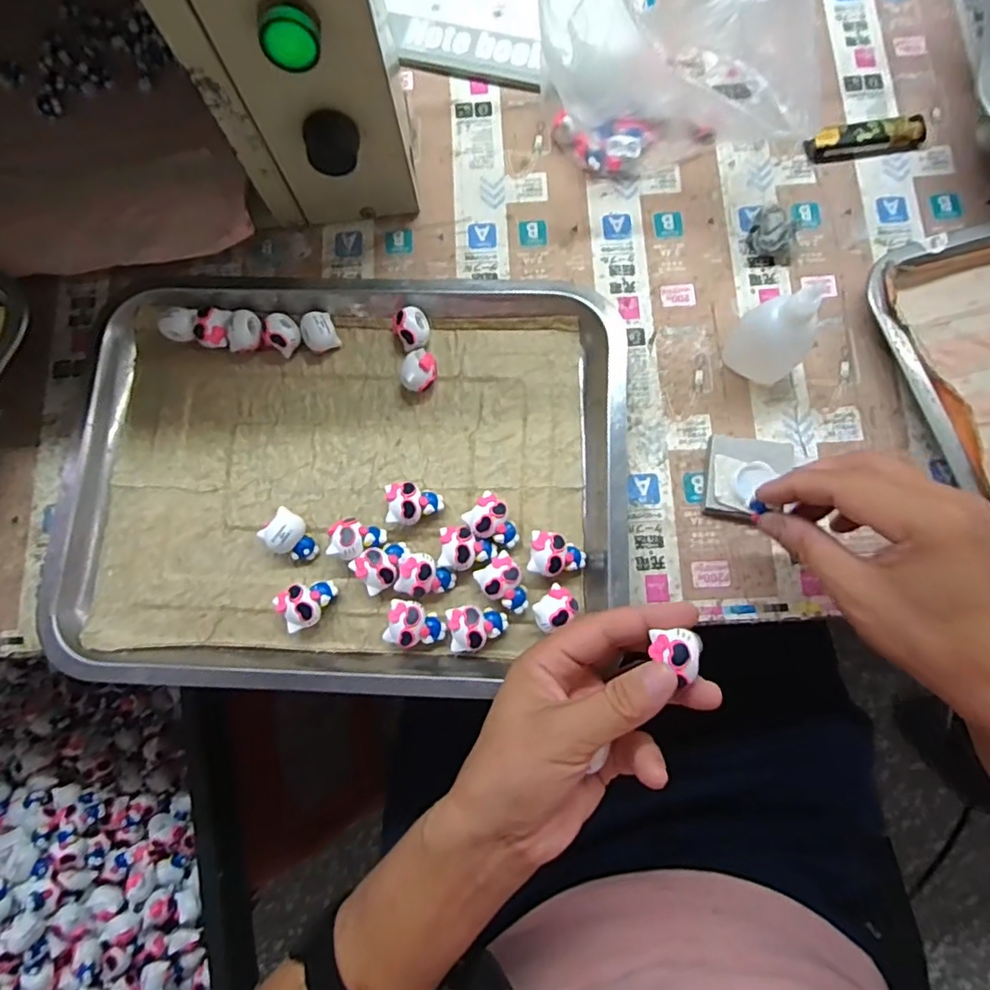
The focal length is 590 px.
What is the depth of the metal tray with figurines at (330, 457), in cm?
36.8
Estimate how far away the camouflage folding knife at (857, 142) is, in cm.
41.6
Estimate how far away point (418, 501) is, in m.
0.352
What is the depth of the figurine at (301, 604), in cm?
35.1
